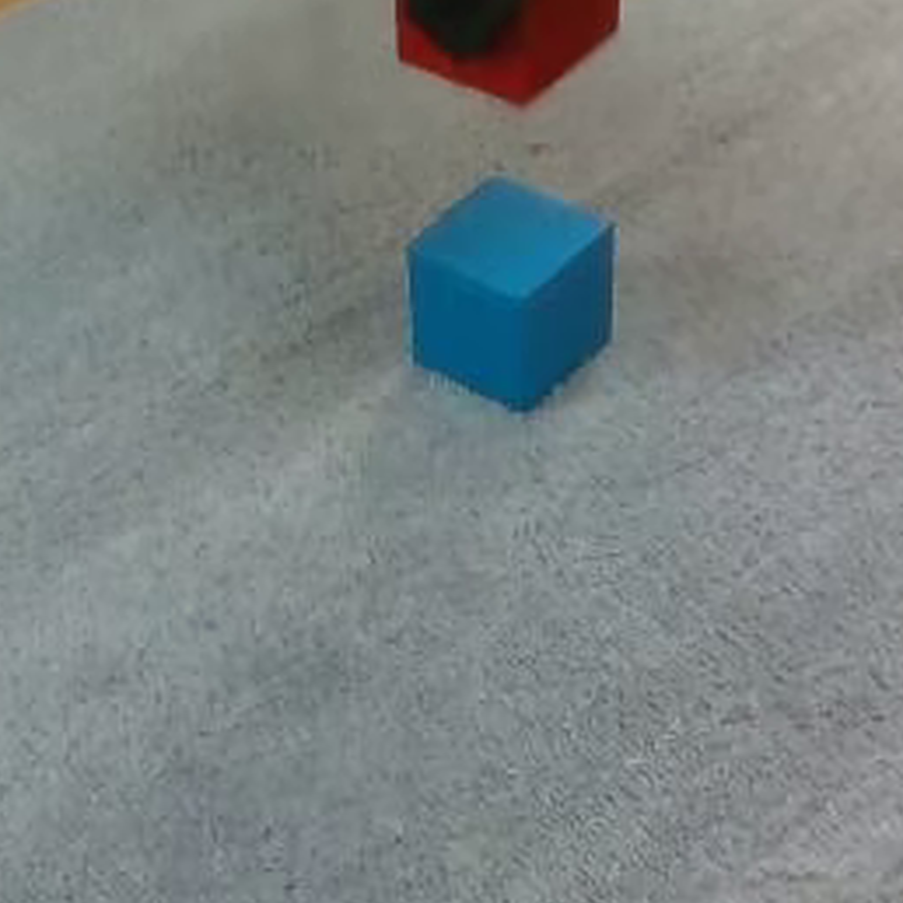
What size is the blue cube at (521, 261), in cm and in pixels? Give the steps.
Physical size: about 5.6 cm
Edges: (471, 388), (549, 193)
Size in pixels = sqrt((549 - 471)^2 + (388 - 193)^2) = 210 px
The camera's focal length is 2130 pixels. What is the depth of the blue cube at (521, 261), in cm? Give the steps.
Distance = focal length * physical size / size in pixels = 2130 * 5.6 / 210 = 56.8 cm
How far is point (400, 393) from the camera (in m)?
0.59
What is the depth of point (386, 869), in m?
0.47
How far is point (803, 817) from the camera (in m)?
0.47
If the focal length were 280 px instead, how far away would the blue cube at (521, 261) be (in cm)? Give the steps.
Distance = focal length * physical size / size in pixels = 280 * 5.6 / 210 = 7.5 cm
